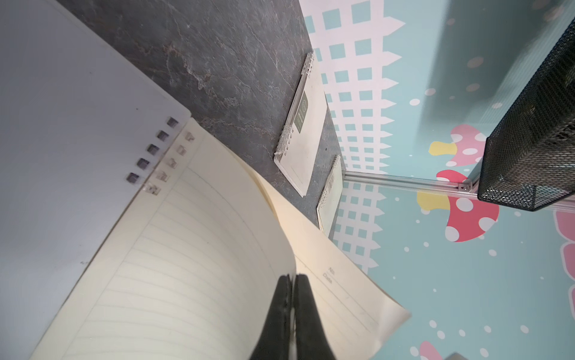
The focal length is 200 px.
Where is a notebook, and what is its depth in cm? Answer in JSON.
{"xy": [296, 150], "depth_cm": 34.0}
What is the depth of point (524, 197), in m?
0.36
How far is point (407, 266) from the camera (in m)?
0.68
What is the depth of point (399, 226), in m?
0.74
